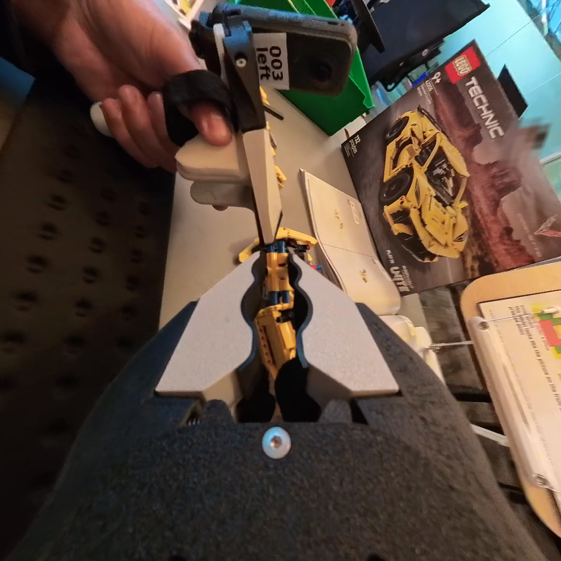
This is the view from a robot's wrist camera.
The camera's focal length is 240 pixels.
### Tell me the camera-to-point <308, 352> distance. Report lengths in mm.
74

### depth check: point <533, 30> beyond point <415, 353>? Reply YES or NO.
YES

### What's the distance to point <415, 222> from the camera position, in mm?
462

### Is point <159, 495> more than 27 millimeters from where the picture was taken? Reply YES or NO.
YES

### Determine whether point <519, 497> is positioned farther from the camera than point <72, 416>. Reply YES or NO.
YES

